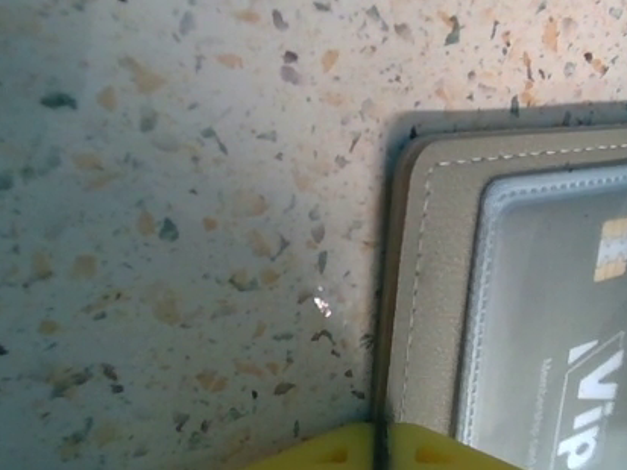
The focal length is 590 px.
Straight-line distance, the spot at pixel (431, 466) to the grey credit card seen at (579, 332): 4.7 cm.
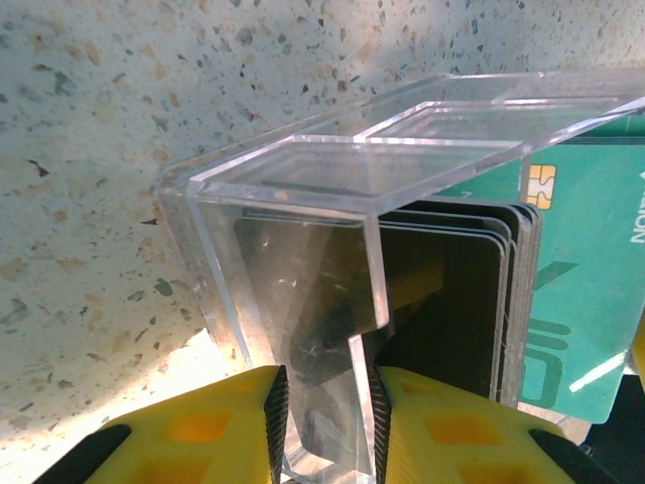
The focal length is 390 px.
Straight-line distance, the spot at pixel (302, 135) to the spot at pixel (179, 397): 6.4 cm.
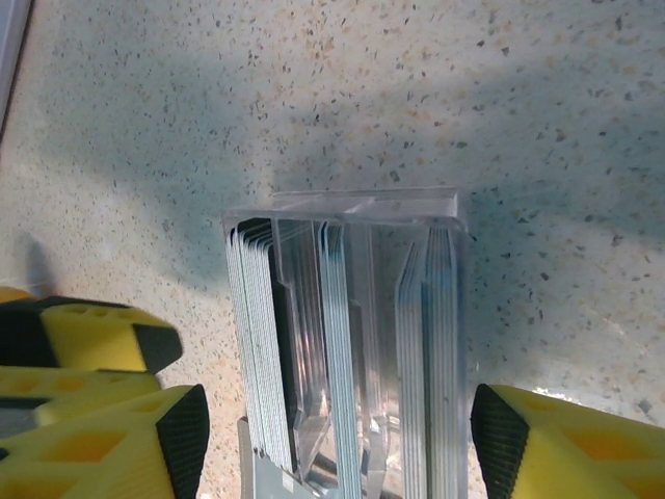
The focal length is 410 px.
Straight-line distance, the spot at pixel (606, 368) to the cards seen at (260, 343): 11.4 cm.
